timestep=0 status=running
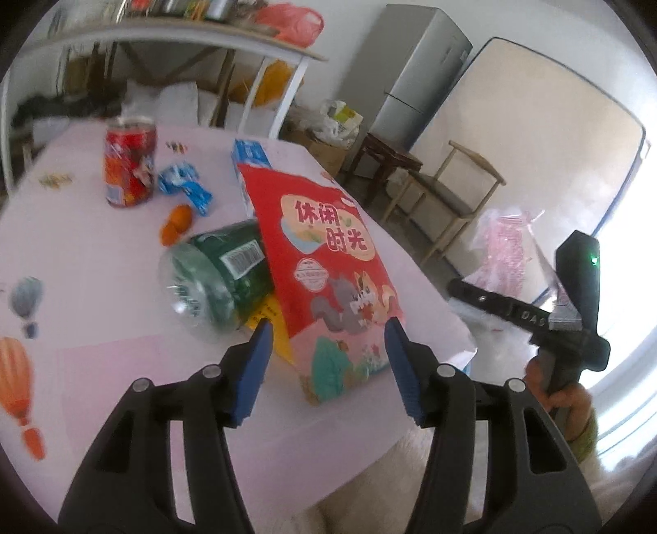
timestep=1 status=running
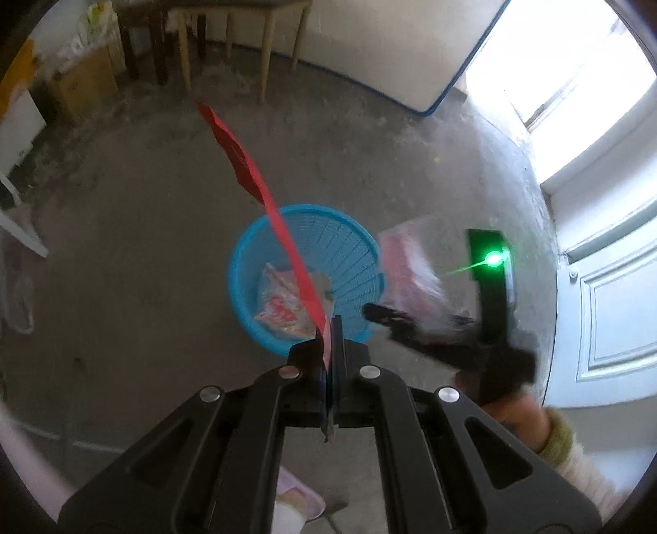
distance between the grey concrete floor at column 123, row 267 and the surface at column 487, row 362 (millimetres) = 726
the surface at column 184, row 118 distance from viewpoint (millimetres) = 678
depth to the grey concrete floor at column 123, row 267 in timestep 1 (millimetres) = 485
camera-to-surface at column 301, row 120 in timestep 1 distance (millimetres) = 784
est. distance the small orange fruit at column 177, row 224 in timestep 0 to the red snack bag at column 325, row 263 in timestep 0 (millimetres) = 153
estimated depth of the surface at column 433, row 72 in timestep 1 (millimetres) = 781
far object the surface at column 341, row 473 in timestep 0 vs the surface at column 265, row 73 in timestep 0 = surface at column 265, row 73 in timestep 0
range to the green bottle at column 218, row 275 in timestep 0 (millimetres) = 129
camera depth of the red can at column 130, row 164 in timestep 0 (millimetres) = 176
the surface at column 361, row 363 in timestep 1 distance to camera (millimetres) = 86
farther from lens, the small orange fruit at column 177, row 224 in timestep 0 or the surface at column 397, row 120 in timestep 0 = surface at column 397, row 120 in timestep 0
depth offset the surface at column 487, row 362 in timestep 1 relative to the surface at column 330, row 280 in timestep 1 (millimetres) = -417
